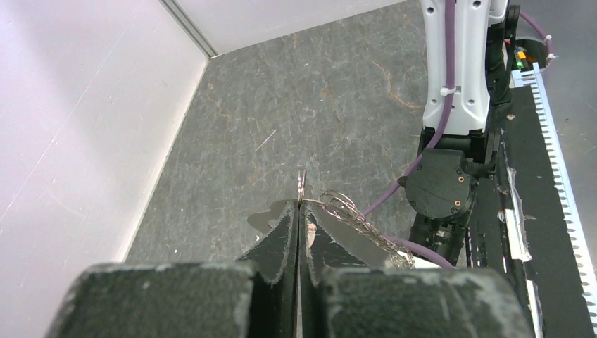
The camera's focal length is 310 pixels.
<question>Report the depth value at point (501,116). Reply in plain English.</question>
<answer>Close to 19.3 inches.</answer>
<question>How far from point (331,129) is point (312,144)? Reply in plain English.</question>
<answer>1.9 inches</answer>
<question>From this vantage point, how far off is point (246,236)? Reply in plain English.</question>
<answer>Maybe 23.1 inches.</answer>
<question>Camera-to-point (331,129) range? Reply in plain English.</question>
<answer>It's about 24.8 inches away.</answer>
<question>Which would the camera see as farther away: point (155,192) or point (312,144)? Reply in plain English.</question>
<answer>Point (155,192) is deeper.</answer>
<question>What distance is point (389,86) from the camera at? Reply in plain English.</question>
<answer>That's 24.6 inches.</answer>
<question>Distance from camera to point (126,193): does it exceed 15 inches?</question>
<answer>yep</answer>
